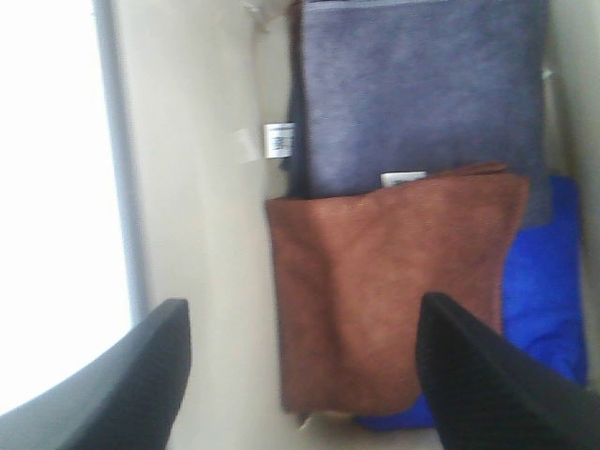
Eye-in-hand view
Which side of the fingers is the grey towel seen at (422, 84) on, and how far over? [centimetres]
Right: 9.3 centimetres.
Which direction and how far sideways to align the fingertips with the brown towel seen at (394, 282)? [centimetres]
Right: 6.8 centimetres.
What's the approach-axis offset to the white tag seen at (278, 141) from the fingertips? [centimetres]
~26.8 centimetres.
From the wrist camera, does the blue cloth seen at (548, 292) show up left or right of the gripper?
Right.
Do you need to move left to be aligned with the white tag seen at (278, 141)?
Yes.
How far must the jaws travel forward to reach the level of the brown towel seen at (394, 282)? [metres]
~0.178 metres.
